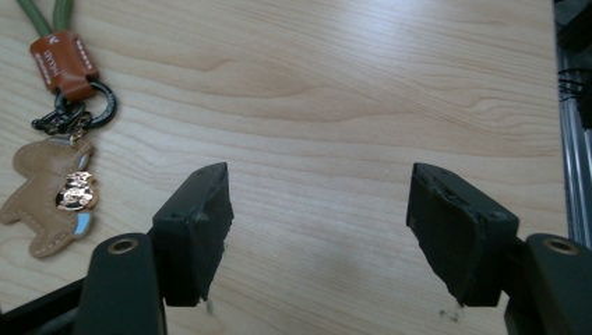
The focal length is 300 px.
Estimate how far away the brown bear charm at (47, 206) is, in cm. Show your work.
Actual size: about 5.4 cm
Endpoints: (36, 255), (63, 138)
Size in pixels = sqrt((63 - 36)^2 + (255 - 138)^2) = 120 px
Distance from the camera = focal length * actual size / size in pixels = 300 * 5.4 / 120 = 13.5 cm
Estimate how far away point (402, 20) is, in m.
0.202
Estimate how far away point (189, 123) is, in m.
0.160
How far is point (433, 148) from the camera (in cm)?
16.6
